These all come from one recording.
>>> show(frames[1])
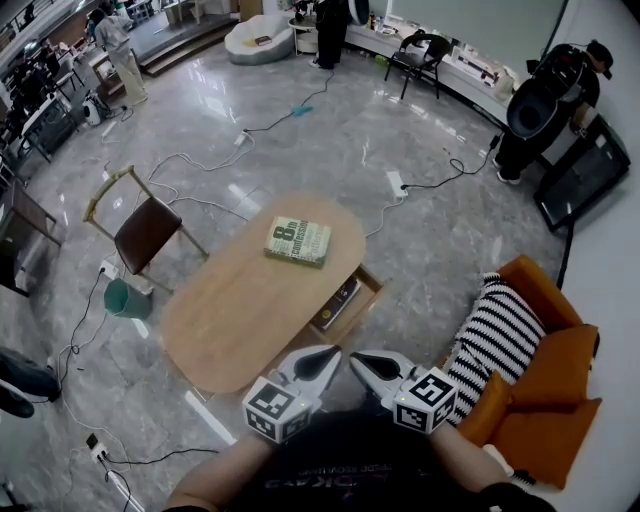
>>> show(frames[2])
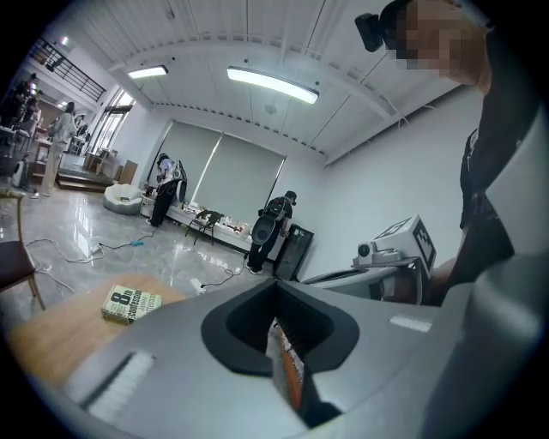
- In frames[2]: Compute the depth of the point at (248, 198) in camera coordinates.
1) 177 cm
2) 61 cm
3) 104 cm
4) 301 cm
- 4
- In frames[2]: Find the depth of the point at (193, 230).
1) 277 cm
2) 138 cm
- 1
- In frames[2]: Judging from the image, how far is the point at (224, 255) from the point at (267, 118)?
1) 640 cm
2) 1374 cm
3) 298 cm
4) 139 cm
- 3
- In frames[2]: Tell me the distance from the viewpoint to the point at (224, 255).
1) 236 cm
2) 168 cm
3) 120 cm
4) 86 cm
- 1
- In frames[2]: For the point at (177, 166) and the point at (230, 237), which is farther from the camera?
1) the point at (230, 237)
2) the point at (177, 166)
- 1
